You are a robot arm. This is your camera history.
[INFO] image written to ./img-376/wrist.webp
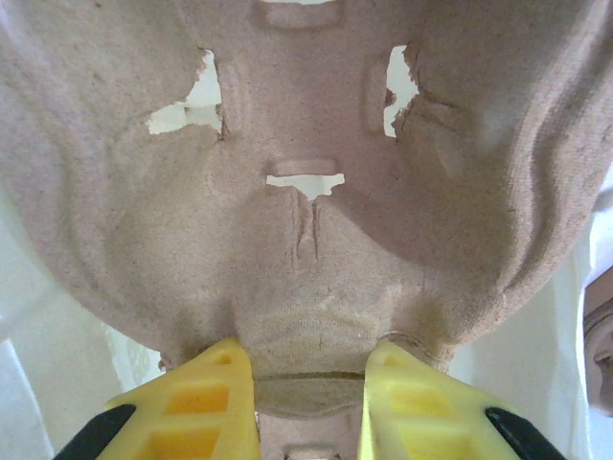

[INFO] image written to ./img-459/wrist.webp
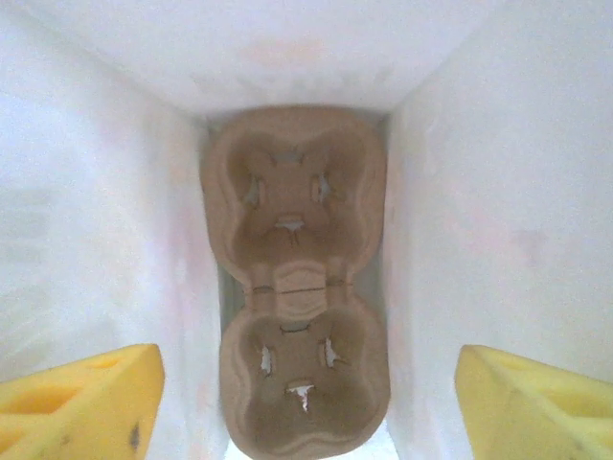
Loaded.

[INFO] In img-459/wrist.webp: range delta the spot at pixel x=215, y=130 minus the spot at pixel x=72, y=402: 5.6 inches
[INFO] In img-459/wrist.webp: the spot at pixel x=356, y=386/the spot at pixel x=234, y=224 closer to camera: the spot at pixel x=234, y=224
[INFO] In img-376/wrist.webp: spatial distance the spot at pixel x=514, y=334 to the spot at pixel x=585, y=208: 15.6 inches
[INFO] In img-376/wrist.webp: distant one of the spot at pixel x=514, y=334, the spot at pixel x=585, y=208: the spot at pixel x=514, y=334
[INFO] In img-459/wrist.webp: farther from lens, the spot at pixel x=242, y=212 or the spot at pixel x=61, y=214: the spot at pixel x=242, y=212
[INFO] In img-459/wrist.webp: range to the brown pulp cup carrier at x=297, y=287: 9.1 inches
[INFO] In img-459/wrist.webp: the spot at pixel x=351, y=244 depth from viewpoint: 9.4 inches
